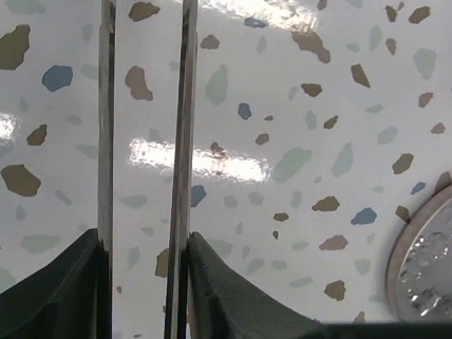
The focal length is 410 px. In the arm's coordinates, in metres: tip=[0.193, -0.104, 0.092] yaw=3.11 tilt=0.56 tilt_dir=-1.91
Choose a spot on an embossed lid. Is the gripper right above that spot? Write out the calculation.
Embossed lid: at (441, 267)
Going straight down, the gripper lands at: (120, 169)
Offset right in the image ≈ 0.236 m
Offset up in the image ≈ -0.090 m
Image right, in the arm's axes = (cos(yaw), sin(yaw)) = (cos(3.11), sin(3.11)) = (-1.000, 0.032)
Image up, in the arm's axes = (-sin(yaw), cos(yaw)) = (-0.032, -1.000)
Move = offset right · image right + offset up · image up = 0.236 · (-1.000, 0.032) + (-0.090) · (-0.032, -1.000) = (-0.233, 0.098) m
Goal = tip + move = (0.193, -0.104) + (-0.233, 0.098) = (-0.040, -0.006) m
Distance to move = √((-0.233)² + 0.098²) = 0.253 m
Lined up (within 0.02 m)? 0.253 ≥ 0.02, so no
